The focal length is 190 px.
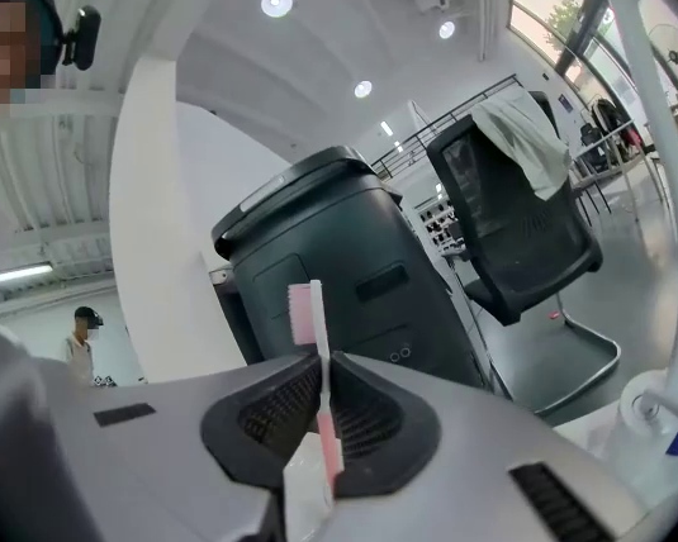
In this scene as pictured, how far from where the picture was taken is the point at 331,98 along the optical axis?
4.047 metres

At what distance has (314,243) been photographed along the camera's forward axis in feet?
1.433

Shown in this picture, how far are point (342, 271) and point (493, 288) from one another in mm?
492

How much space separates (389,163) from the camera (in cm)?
556.8

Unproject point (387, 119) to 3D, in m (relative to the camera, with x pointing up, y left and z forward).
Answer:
(4.797, -1.582, 4.978)

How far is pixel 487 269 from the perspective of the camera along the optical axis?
0.525m

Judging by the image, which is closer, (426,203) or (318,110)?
(318,110)

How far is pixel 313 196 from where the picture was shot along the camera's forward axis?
1.423ft

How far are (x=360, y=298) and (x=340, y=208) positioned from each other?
8.32 inches

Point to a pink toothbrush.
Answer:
(326,410)

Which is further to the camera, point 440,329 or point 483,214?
point 483,214

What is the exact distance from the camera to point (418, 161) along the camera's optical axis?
506.2 cm

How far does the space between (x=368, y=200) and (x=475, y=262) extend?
426mm

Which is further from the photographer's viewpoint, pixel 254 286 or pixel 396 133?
pixel 396 133

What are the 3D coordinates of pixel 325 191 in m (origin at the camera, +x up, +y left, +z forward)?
(0.189, 0.033, 0.432)

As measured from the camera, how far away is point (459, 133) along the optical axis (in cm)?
39.1

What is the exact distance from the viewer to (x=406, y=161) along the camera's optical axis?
17.386 ft

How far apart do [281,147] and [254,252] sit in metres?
6.170
